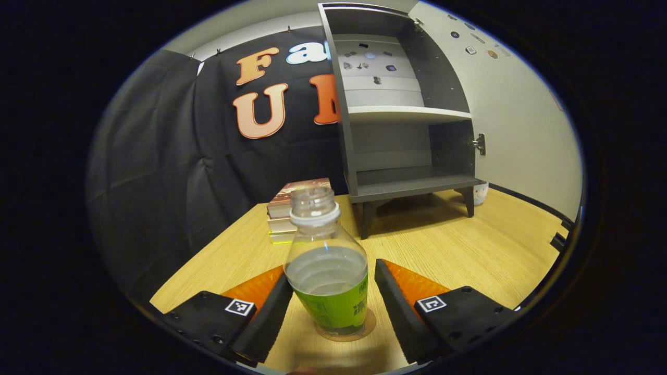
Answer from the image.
i need the depth for the spot at pixel (x=232, y=296) Seen from the camera, the spot at pixel (x=232, y=296) lies at a depth of 7.2 cm.
Quick one: depth of the spot at pixel (x=406, y=82)? As far as I can tell, the spot at pixel (x=406, y=82) is 51.3 cm from the camera.
distance from camera to the spot at pixel (x=248, y=106)? The spot at pixel (x=248, y=106) appears at a camera distance of 68.1 cm.
distance the spot at pixel (x=248, y=106) and the spot at pixel (x=226, y=82) As the crow flies, the spot at pixel (x=248, y=106) to the spot at pixel (x=226, y=82) is 30.3 cm.
Distance from camera to the spot at pixel (x=264, y=250): does it exceed 20 cm? Write 1 for yes and 0 for no. 1
From this vantage point, how far off is the spot at pixel (x=200, y=195)? From where the picture was taken, the spot at pixel (x=200, y=195) is about 66.4 cm away.
What's the camera's distance to the spot at pixel (x=275, y=97)? As far as I can tell, the spot at pixel (x=275, y=97) is 67.0 cm from the camera.
